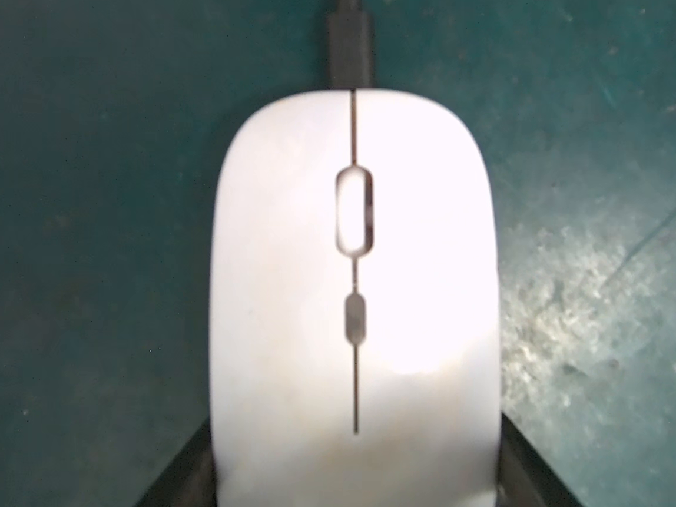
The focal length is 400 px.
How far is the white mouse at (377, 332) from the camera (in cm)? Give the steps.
Actual size ≈ 5.9 cm
Edges: (209, 332), (498, 332)
Size in pixels = 498 − 209 = 289 px
Depth = focal length × actual size ÷ size in pixels = 400 × 5.9 ÷ 289 = 8.2 cm
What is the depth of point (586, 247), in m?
0.094
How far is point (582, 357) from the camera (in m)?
0.095
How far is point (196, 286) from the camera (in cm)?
9.6
